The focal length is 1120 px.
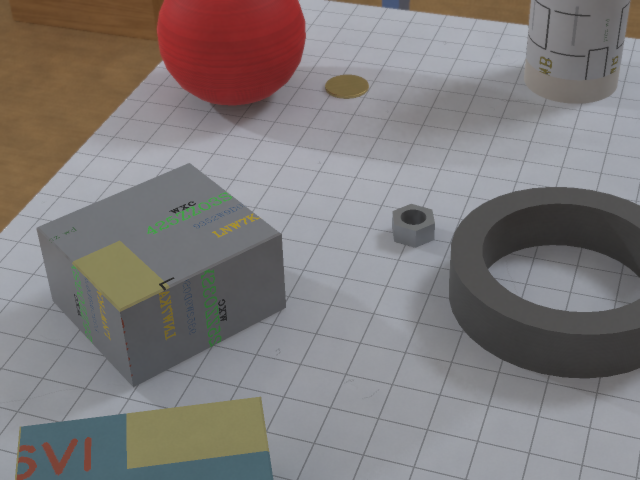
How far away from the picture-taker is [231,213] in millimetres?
483

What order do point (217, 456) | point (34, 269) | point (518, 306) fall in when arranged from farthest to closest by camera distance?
point (34, 269)
point (518, 306)
point (217, 456)

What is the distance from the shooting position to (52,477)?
0.372 meters

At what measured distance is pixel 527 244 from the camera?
20.70 inches

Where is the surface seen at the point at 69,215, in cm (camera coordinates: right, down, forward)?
(-10.9, -1.1, 48.5)

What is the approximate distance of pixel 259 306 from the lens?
48.5cm

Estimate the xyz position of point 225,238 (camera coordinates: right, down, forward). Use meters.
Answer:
(-0.040, -0.001, 0.469)

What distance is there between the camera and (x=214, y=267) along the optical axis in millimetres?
456

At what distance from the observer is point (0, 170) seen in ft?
7.443

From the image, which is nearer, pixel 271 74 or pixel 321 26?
pixel 271 74

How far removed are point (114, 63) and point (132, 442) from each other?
2326 mm

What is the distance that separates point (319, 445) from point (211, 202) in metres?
0.122

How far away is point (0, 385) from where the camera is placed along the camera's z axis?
0.463 metres

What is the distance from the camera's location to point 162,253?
1.516 ft

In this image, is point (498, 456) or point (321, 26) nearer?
point (498, 456)

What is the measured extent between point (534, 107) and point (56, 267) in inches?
11.45

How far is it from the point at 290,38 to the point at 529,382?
0.807ft
